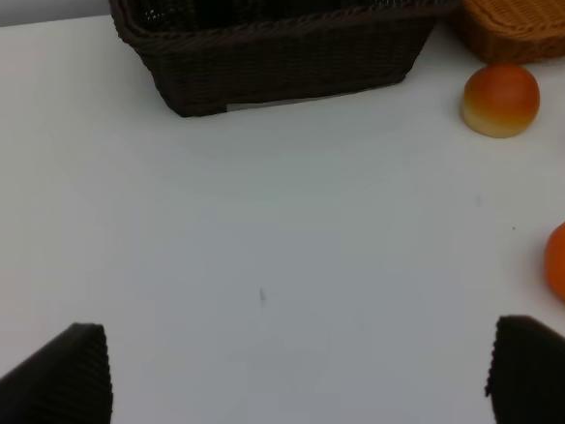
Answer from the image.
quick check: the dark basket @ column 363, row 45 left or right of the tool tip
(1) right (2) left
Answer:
(1) right
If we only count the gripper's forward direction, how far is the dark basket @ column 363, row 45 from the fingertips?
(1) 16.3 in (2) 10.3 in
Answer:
(1) 16.3 in
